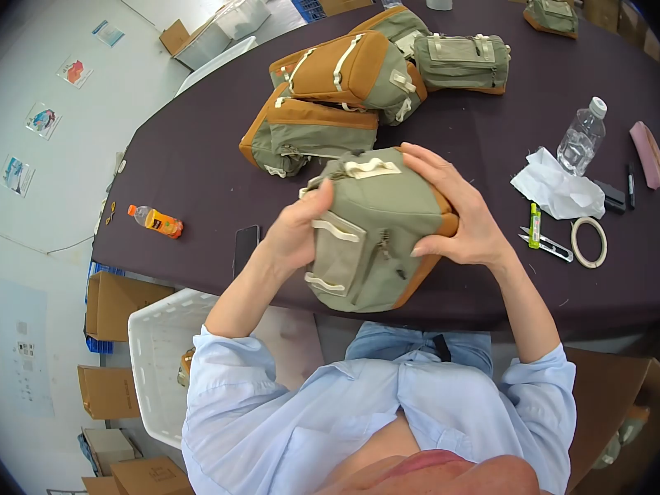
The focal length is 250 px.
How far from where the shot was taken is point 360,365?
11.82 inches

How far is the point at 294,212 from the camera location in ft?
0.795

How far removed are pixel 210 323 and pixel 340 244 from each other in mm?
235

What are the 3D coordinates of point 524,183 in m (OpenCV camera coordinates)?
(0.360, -0.118, 0.355)

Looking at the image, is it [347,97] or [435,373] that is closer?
[435,373]

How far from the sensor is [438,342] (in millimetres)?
495

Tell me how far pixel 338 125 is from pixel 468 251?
0.303m

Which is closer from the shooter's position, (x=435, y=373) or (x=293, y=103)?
(x=435, y=373)

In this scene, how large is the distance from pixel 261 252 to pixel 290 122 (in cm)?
25.8

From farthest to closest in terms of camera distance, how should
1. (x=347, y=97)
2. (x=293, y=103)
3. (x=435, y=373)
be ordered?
(x=293, y=103), (x=347, y=97), (x=435, y=373)

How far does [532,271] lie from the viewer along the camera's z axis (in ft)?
1.056

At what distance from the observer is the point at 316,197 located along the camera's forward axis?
23.2 centimetres

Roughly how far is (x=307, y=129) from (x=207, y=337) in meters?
0.378

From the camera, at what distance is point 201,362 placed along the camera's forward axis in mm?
283

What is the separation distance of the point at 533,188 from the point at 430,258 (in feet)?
0.945

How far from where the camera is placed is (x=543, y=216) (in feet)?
1.065

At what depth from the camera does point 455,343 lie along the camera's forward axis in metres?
0.499

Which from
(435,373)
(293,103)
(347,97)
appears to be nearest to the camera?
(435,373)

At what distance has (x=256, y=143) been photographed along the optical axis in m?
0.513

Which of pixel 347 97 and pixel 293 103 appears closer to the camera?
pixel 347 97

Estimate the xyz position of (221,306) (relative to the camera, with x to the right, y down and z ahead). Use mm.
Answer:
(-155, 84, 334)

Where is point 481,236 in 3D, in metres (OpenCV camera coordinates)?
(0.159, -0.011, 0.232)

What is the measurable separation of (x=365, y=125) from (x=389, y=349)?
46.2 centimetres
